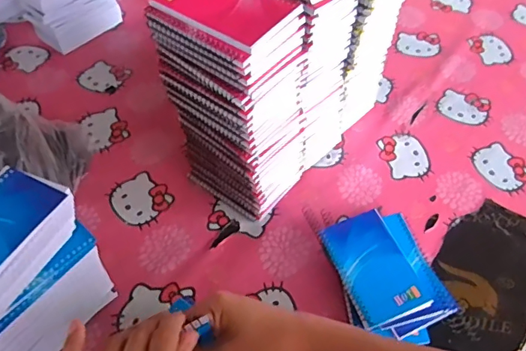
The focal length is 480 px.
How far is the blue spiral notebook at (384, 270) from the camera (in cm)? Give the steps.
Edges: (350, 217), (403, 317)
True size ≈ 13.3 cm
Size in pixels = √((403 - 350)² + (317 - 217)²) = 113 px
Distance from the camera = focal length · true size / size in pixels = 480 · 13.3 / 113 = 56.5 cm
